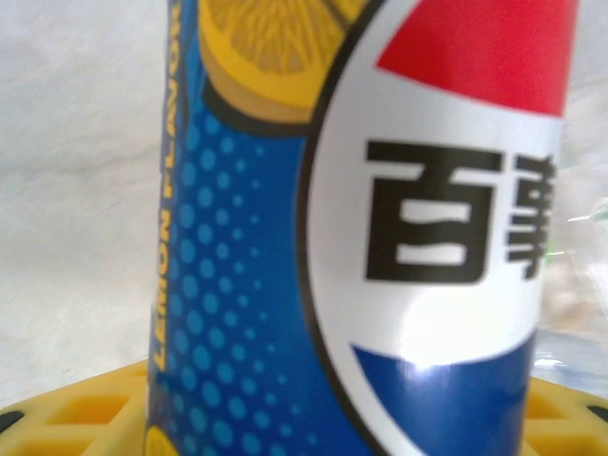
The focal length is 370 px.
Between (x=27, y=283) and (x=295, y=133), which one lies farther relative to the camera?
(x=27, y=283)

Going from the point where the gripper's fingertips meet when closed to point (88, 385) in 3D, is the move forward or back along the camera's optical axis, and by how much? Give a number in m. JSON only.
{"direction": "back", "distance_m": 0.022}

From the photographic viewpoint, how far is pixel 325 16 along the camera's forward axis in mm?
47

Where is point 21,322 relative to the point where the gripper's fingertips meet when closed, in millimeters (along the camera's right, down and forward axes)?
(-131, 9, 80)

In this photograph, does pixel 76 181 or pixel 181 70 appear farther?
pixel 76 181

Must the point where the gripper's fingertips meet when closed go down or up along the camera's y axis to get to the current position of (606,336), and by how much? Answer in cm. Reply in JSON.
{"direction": "down", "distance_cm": 5.0}

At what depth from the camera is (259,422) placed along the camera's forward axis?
0.049 metres

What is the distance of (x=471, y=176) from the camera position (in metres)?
0.047

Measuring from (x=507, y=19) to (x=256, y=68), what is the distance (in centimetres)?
3.2

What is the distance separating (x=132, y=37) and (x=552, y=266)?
1.086 feet

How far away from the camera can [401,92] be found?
0.046 m

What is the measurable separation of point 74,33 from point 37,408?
0.211 metres

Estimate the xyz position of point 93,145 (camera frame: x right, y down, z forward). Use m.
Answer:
(-0.108, -0.044, 0.196)

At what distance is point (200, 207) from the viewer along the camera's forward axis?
0.174ft

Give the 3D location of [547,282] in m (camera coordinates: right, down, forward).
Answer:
(0.190, 0.041, 0.281)

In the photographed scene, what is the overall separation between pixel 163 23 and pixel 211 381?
231 millimetres

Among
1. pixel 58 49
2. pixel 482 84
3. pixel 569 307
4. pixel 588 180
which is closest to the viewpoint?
pixel 482 84

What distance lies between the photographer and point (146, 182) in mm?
201

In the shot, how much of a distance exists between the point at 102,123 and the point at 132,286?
89mm

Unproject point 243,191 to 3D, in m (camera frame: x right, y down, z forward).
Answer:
(-0.007, -0.005, 0.051)

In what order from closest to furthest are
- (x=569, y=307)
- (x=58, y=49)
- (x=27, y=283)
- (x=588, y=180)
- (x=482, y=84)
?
(x=482, y=84), (x=27, y=283), (x=58, y=49), (x=569, y=307), (x=588, y=180)

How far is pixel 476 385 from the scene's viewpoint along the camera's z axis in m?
0.047

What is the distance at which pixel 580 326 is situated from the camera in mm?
285

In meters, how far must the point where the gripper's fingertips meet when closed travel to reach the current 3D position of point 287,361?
0.049

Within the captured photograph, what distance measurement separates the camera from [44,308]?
177mm

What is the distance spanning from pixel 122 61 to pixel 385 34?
8.18 inches
